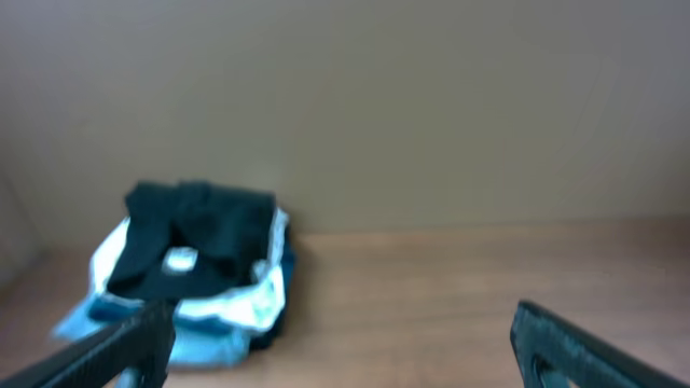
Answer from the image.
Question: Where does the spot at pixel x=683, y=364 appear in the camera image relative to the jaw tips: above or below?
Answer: below

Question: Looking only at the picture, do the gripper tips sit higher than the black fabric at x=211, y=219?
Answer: no

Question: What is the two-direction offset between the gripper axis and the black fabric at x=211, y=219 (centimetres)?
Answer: 17.3 left, then 15.4 down

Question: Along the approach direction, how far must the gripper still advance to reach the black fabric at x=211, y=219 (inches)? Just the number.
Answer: 12.6

